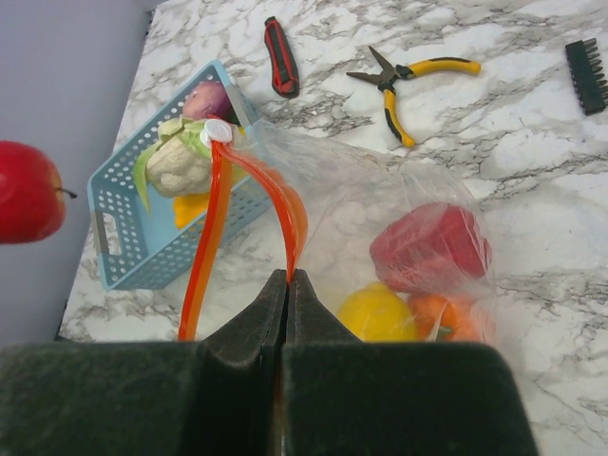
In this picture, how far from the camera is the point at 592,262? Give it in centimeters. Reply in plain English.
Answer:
The range from the camera to the point at 592,262 is 31.4 centimeters.
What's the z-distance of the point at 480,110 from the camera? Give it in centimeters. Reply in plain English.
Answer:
Along the camera's viewing axis, the point at 480,110 is 39.4 centimeters out.
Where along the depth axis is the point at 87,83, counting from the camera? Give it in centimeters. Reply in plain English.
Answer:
The point at 87,83 sits 74.5 centimeters from the camera.
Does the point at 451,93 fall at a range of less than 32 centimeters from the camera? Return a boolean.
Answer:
False
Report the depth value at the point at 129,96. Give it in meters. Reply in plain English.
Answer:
Along the camera's viewing axis, the point at 129,96 is 0.822 meters out.
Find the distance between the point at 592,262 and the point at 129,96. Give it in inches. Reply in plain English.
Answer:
The segment joining the point at 592,262 and the point at 129,96 has a length of 34.5 inches.
